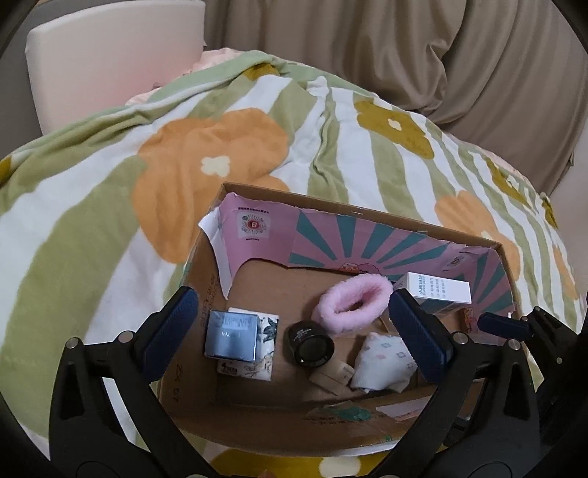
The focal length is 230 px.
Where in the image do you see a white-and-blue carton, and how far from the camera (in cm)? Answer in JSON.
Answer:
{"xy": [439, 291], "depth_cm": 17.7}

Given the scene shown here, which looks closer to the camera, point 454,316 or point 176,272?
point 176,272

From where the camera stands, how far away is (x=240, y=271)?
0.746ft

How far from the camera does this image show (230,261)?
7.43 inches

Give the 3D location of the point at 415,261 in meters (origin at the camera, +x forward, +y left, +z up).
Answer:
(0.208, -0.125, -0.038)

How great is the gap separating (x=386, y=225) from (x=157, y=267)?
0.717 feet

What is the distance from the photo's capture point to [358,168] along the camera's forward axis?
0.39m

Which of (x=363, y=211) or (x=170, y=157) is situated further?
(x=170, y=157)

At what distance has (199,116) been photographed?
0.32m

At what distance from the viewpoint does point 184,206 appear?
0.739ft

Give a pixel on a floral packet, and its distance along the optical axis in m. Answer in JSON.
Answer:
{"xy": [265, 353], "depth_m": 0.164}

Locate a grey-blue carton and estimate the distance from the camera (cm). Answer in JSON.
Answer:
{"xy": [232, 338], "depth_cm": 14.6}

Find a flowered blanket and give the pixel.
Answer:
[92,221]

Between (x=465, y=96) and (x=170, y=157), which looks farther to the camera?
(x=465, y=96)

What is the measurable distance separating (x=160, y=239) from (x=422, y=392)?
303mm

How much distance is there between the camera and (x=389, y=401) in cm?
13.7

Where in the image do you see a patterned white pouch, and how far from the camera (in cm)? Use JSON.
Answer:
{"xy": [382, 362], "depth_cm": 16.1}

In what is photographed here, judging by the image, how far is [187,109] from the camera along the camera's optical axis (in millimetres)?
314

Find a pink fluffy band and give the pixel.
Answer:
(353, 303)

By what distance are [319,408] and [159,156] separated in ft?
1.07

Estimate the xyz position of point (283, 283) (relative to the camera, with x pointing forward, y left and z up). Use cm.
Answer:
(22.8, 1.1, -6.1)

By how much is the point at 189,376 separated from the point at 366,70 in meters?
0.98

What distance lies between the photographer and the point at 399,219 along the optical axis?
6.98 inches
